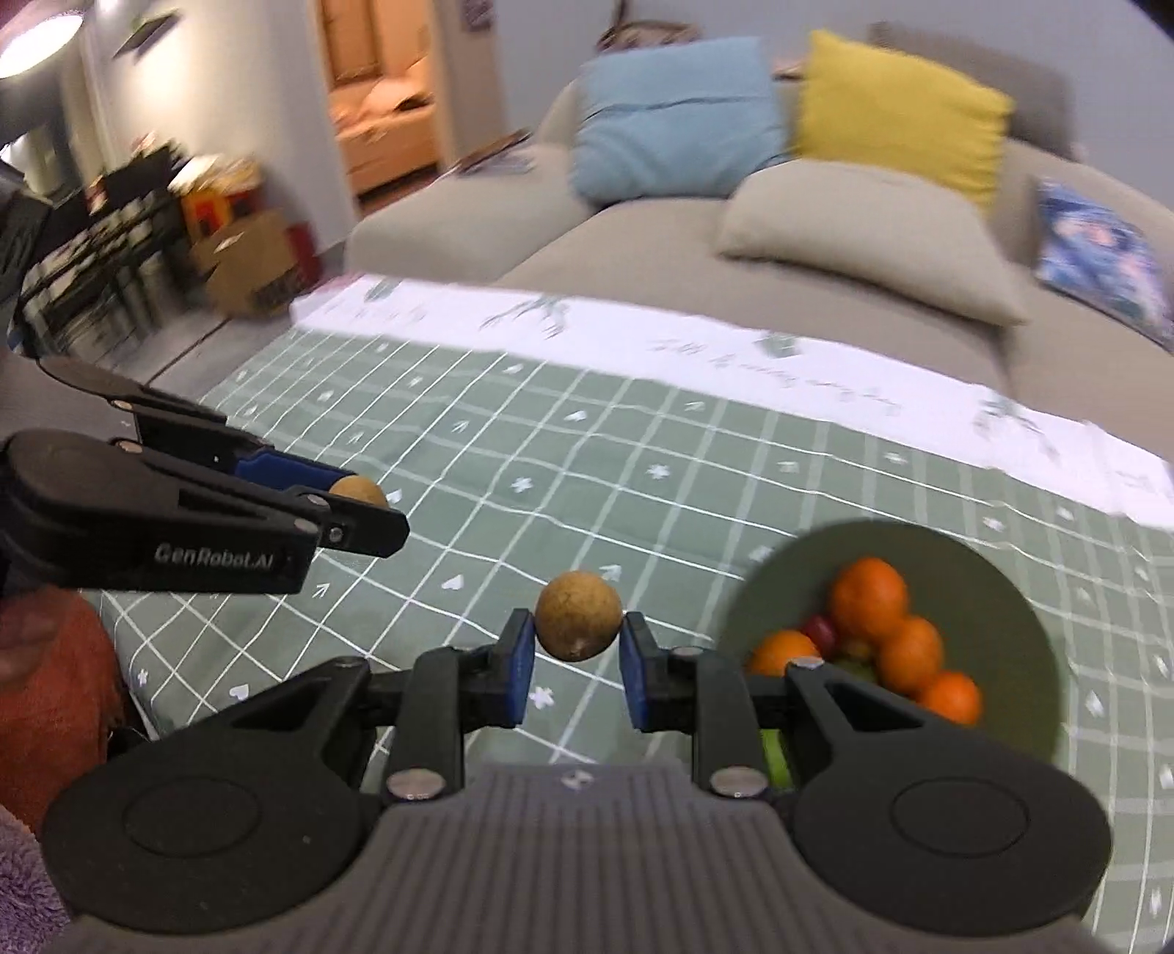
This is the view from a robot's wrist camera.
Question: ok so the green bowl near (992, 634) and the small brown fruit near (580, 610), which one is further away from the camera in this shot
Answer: green bowl

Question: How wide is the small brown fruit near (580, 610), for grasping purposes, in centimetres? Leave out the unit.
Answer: 2.4

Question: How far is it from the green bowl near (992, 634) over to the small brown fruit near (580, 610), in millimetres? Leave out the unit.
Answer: 261

